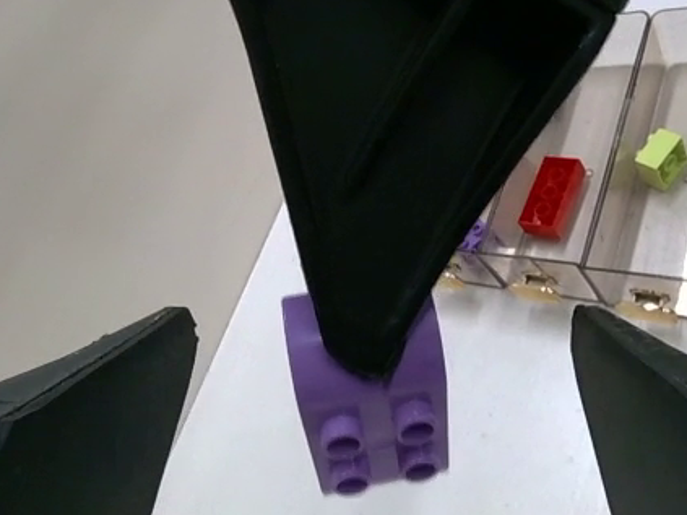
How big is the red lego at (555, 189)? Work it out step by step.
Real size: about 6.8 cm
Edges: (538, 234), (568, 158)
Apparent size = sqrt((568 - 538)^2 + (234 - 158)^2) = 82 px
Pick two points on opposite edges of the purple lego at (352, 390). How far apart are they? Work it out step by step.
Real size: about 3.2 cm
Edges: (298, 399), (446, 376)
Apparent size = sqrt((446 - 298)^2 + (399 - 376)^2) = 150 px
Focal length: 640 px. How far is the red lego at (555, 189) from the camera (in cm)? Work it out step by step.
Depth = focal length * real size / apparent size = 640 * 6.8 / 82 = 53.1 cm
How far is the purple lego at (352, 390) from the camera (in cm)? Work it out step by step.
Depth = focal length * real size / apparent size = 640 * 3.2 / 150 = 13.7 cm
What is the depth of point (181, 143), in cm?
59.0
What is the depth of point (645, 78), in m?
0.50
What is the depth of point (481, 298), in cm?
52.0
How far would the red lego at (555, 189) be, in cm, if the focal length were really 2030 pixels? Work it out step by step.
Depth = focal length * real size / apparent size = 2030 * 6.8 / 82 = 168.3 cm
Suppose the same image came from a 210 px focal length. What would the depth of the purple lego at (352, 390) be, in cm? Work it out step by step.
Depth = focal length * real size / apparent size = 210 * 3.2 / 150 = 4.5 cm
